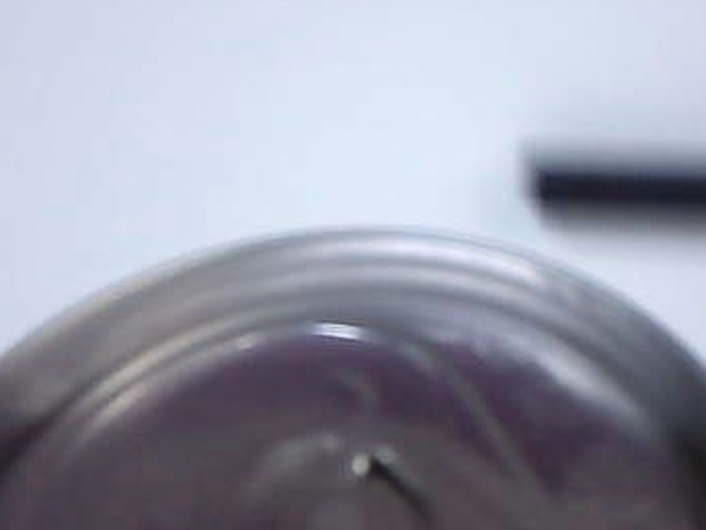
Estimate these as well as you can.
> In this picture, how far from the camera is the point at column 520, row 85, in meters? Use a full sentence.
The distance from the camera to the point at column 520, row 85 is 0.221 m.
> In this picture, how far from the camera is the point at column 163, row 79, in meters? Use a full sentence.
The distance from the camera to the point at column 163, row 79 is 0.242 m.
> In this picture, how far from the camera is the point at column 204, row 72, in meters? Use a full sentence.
The distance from the camera to the point at column 204, row 72 is 0.238 m.
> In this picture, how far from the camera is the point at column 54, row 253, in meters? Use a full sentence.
The distance from the camera to the point at column 54, row 253 is 0.282 m.
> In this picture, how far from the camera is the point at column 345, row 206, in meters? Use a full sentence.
The distance from the camera to the point at column 345, row 206 is 0.252 m.
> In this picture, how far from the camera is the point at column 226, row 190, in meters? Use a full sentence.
The distance from the camera to the point at column 226, row 190 is 0.257 m.
